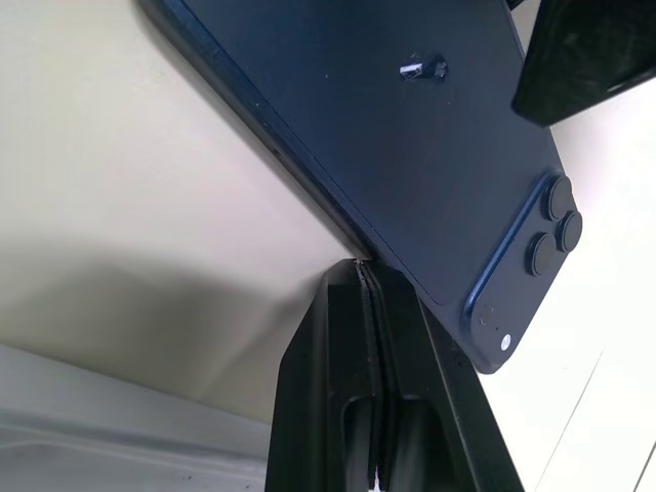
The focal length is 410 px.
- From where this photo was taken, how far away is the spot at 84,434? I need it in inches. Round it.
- Roughly 3 inches from the viewpoint.
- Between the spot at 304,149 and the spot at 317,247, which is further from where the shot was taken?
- The spot at 317,247 is deeper.
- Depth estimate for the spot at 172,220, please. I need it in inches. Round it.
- Depth: 3 inches.
